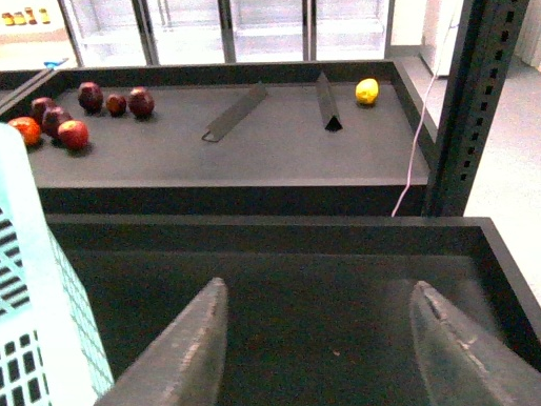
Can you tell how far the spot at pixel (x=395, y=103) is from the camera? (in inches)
49.2 in

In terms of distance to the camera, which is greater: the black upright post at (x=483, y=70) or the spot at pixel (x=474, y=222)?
The spot at pixel (x=474, y=222)

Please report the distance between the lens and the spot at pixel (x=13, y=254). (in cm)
36.3 cm

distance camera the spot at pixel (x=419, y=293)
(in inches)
3.7 in

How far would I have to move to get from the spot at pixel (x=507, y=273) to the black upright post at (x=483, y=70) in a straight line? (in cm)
30.1 cm

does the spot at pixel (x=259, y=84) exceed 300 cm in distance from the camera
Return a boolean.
False

